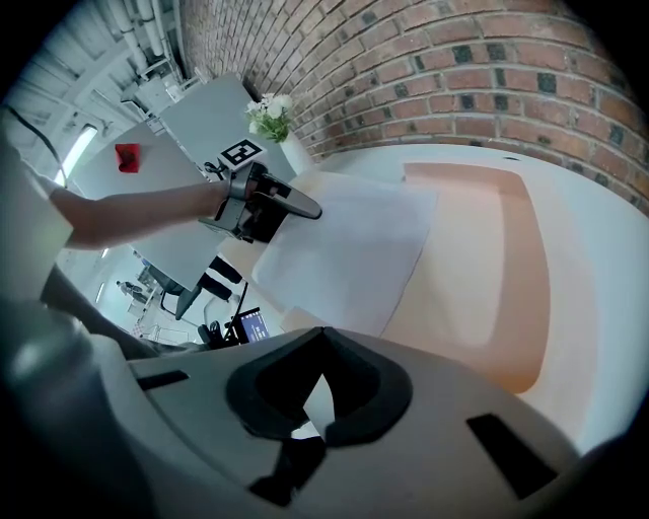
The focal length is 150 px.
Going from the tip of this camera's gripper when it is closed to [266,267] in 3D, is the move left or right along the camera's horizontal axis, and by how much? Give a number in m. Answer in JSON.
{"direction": "left", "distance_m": 0.088}

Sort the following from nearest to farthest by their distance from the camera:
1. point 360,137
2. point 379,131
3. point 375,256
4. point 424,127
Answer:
point 375,256, point 424,127, point 379,131, point 360,137

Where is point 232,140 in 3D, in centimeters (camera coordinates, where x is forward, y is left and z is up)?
(68.8, 52.9, 66.7)

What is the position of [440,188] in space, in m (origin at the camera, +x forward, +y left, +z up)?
(0.208, -0.197, 0.112)

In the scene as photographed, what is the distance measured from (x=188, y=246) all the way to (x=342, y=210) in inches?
36.59

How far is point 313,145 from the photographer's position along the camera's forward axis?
776 millimetres

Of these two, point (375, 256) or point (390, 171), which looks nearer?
point (375, 256)

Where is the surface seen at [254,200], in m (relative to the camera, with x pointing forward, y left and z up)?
(0.221, 0.109, 0.086)

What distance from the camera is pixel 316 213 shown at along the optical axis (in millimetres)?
239

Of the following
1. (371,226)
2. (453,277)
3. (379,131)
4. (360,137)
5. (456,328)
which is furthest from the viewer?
(360,137)

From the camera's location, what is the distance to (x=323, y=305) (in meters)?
0.182

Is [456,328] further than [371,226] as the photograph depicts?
No

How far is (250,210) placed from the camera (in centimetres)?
22.2

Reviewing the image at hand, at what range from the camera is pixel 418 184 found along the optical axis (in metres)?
0.236

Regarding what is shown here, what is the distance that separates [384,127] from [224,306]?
6.868 feet

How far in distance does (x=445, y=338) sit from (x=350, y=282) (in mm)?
118

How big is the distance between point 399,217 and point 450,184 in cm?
11.7

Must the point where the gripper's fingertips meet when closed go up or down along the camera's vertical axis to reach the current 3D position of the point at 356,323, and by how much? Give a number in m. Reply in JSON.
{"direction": "down", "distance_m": 0.023}

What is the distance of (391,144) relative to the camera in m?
0.456

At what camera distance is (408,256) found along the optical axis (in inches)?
6.79

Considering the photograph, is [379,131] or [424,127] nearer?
[424,127]

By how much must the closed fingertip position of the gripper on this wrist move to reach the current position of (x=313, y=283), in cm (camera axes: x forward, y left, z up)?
(9.7, 0.6, 1.4)

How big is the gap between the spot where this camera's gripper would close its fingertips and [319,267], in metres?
0.111

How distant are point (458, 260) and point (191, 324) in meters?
2.770

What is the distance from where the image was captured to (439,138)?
316mm

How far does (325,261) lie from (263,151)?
0.651ft

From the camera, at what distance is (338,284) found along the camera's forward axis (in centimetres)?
18.9
